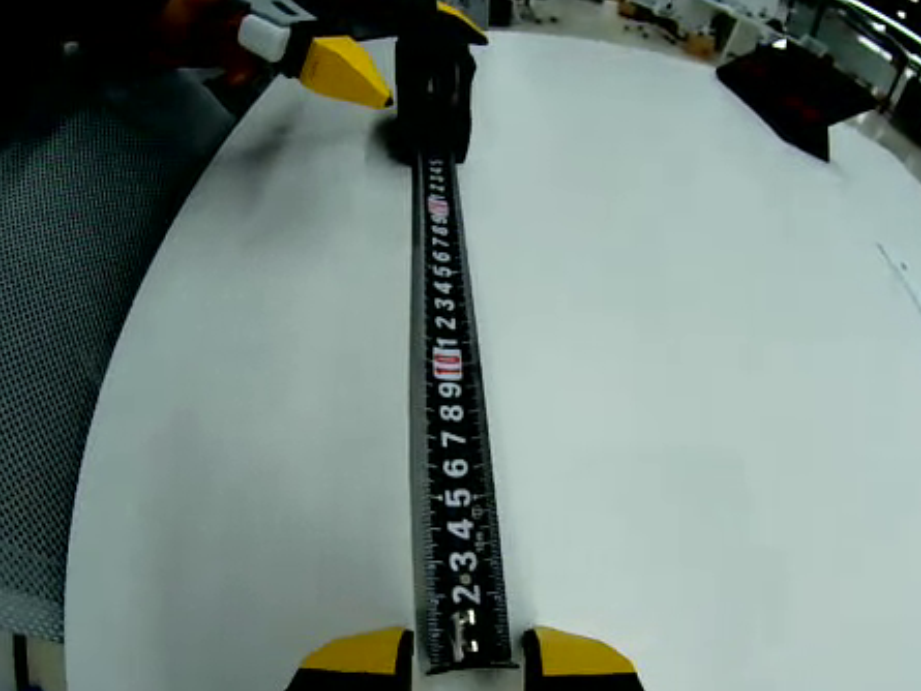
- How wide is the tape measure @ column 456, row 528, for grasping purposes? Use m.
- 0.024 m wide.
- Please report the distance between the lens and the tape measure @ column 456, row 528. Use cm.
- Its depth is about 12.9 cm.
